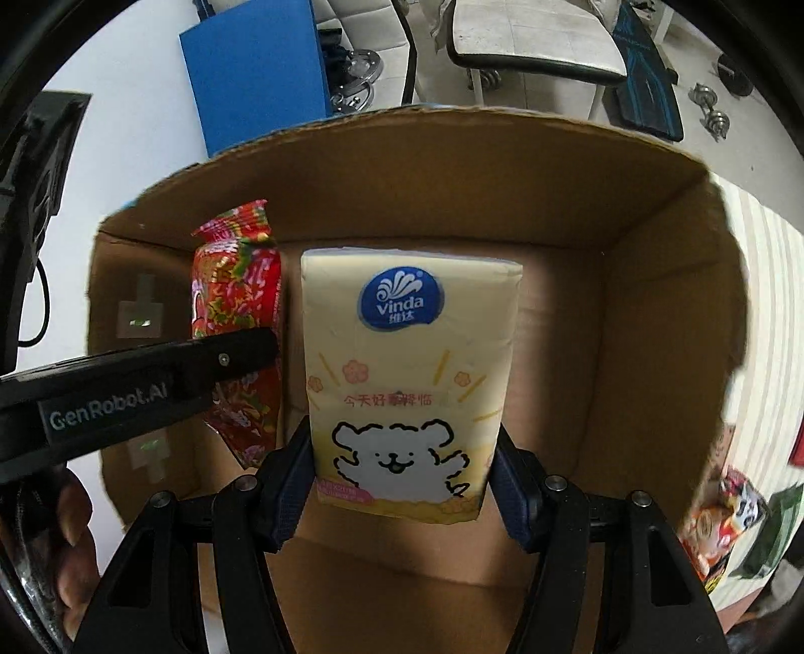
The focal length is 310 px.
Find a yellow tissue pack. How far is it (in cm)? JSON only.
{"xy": [408, 337], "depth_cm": 7.8}
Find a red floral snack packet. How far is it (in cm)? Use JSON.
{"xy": [235, 268], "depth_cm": 11.5}
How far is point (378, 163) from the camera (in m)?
0.090
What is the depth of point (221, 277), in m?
0.114
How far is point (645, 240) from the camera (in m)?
0.095
